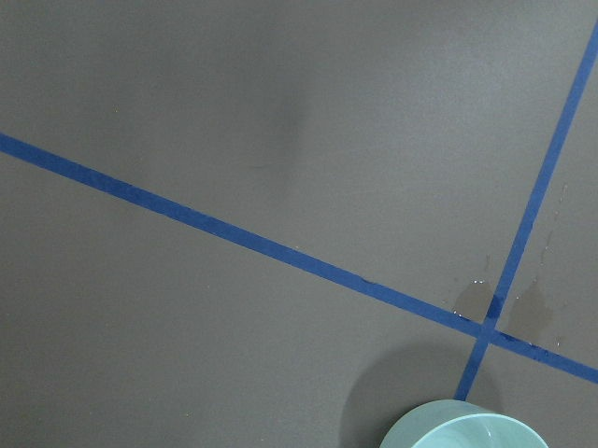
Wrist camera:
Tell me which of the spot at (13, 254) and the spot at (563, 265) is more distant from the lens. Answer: the spot at (563, 265)
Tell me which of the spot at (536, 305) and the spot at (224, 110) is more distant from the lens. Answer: the spot at (536, 305)
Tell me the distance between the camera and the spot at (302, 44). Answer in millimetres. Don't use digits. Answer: two hundred seventy-four millimetres
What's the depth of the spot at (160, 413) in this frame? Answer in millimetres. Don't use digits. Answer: two hundred seventy-three millimetres
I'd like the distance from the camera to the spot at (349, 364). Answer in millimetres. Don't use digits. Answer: two hundred ninety-one millimetres
